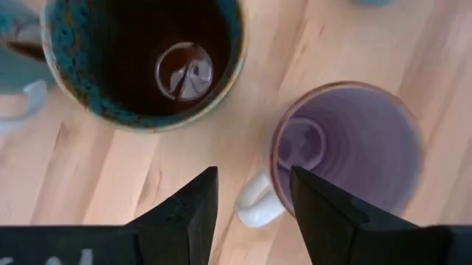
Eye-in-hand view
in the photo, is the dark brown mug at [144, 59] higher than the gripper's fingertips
Yes.
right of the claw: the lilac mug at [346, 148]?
Yes.
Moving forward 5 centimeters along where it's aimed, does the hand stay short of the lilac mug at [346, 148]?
Yes.
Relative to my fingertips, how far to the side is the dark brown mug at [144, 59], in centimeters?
8.8 centimeters left.
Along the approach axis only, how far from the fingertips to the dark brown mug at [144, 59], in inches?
4.5 inches.
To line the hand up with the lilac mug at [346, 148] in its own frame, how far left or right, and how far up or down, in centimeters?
7.7 centimeters right and 2.1 centimeters down.
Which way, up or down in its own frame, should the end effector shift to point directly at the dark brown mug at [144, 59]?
Up.
